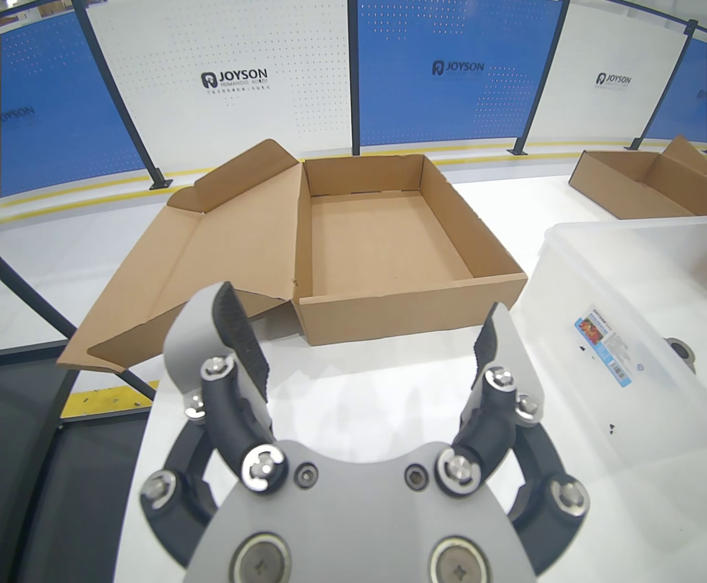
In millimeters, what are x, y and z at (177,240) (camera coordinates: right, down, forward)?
(-295, -86, 432)

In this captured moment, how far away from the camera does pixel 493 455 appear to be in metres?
0.065

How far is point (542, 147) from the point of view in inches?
83.63

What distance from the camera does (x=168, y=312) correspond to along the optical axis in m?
0.201

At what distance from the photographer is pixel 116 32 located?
1224 mm

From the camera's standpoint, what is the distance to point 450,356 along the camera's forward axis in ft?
0.873

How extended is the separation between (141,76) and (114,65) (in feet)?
0.469

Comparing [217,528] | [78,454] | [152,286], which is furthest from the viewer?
[78,454]

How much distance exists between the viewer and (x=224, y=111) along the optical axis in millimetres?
1606

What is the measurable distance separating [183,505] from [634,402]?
274 mm

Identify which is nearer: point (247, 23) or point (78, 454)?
point (78, 454)

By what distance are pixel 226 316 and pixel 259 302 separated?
14.2cm

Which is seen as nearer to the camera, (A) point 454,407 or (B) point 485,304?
(A) point 454,407

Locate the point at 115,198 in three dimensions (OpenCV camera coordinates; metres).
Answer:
(-1.581, -0.620, 1.662)

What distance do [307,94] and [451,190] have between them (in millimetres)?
1730

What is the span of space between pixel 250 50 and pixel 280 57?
0.561 feet

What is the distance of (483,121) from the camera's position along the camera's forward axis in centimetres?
193.4

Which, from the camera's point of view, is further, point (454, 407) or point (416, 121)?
point (416, 121)

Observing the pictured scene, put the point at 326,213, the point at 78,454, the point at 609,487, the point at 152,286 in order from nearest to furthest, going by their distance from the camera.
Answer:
the point at 609,487
the point at 152,286
the point at 326,213
the point at 78,454

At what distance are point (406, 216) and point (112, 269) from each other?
144.3cm

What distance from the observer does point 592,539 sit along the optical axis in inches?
6.32

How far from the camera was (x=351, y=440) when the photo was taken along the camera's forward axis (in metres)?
0.218

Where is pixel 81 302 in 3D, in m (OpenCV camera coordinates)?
(-1.141, 0.045, 1.039)
